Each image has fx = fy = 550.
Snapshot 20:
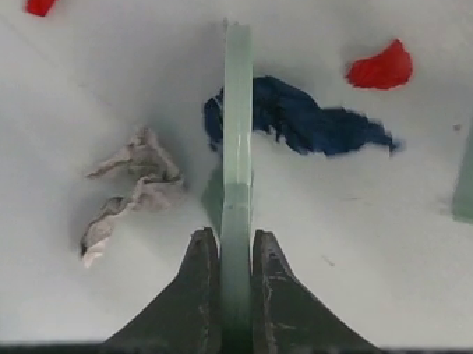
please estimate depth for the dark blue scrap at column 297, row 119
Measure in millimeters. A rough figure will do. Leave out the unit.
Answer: 294
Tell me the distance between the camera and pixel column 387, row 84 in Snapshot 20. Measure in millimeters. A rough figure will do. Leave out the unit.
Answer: 296
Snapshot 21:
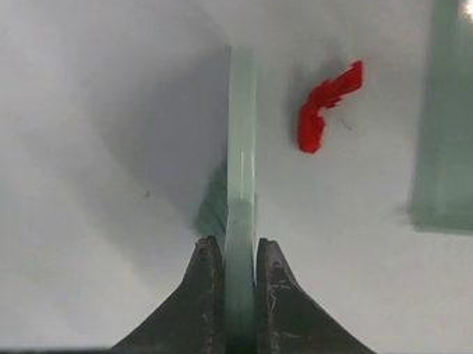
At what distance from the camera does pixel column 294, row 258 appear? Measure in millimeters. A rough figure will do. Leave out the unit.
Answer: 319
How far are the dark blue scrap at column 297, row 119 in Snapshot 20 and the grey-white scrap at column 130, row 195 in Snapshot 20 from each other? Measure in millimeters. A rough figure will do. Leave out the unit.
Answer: 101
